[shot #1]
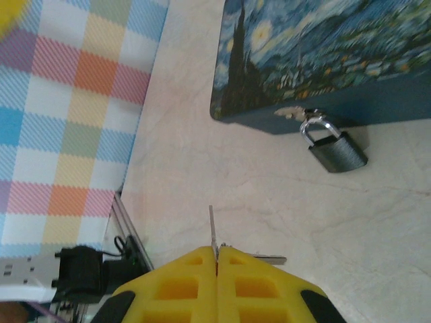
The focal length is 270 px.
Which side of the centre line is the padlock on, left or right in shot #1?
Right.
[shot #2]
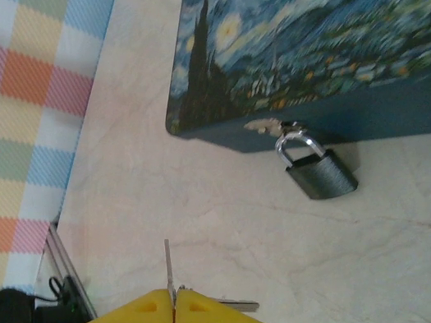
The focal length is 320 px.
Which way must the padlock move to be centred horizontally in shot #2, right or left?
Left.
